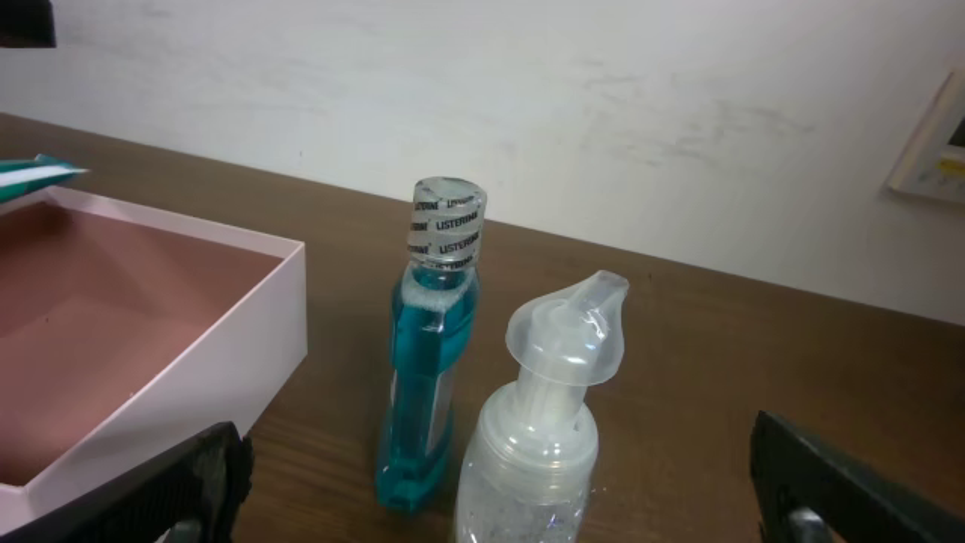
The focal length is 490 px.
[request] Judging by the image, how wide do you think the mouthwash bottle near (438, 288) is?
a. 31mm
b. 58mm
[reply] a.
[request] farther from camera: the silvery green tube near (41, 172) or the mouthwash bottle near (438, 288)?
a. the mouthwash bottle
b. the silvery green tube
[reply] b.
